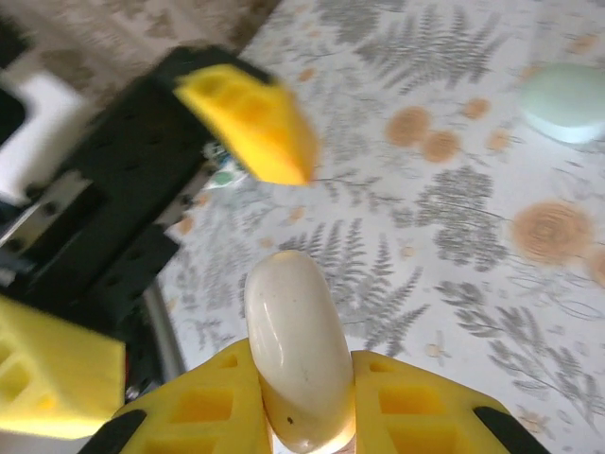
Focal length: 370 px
How far does the camera sit from the spot at 543,74? Report lengths in mm.
=> Depth: 242 mm.
From the camera, how far is the spot at 216,83? Report lengths in mm.
=> It's roughly 138 mm from the lens.
Find the distance between the spot at 151,186 and the camera. Report lengths in mm.
=> About 171 mm.
The spot at 532,70 — depth? Report lengths in mm.
=> About 274 mm.
